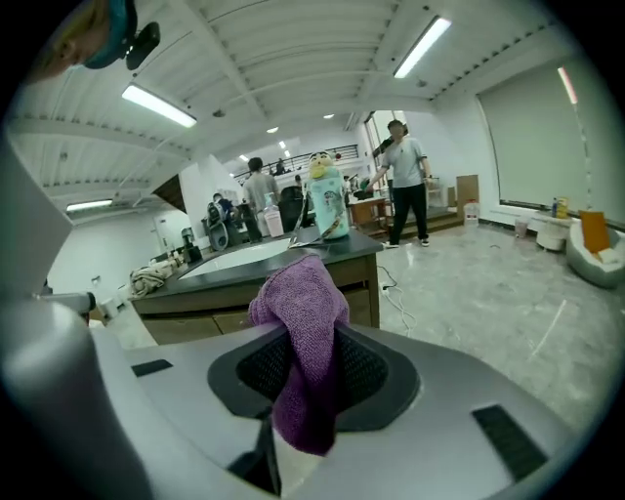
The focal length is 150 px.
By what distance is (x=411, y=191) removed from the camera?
1766 millimetres

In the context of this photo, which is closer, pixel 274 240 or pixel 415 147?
pixel 274 240

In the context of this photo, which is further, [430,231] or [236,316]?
[430,231]

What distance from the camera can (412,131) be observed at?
2.975 meters

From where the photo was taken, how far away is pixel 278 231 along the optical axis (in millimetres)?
647

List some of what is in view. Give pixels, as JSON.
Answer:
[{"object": "cloth", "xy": [304, 323]}]

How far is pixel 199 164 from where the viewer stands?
2496 mm

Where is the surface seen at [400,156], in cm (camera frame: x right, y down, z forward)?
(116.5, -124.3, 161.9)

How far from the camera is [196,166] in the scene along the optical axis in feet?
8.769

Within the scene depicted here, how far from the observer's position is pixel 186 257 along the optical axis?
619 mm

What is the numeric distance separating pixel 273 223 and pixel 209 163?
130.15 inches

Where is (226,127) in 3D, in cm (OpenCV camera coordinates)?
(-170.7, -239.6, 215.4)

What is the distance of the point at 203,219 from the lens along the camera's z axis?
312.1 cm

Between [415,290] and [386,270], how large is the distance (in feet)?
1.518

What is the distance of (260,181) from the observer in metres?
1.958

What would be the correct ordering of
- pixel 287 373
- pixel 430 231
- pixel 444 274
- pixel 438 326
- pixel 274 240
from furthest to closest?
1. pixel 430 231
2. pixel 444 274
3. pixel 438 326
4. pixel 274 240
5. pixel 287 373

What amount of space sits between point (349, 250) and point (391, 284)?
4.330 ft

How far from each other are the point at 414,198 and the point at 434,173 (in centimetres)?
228.3
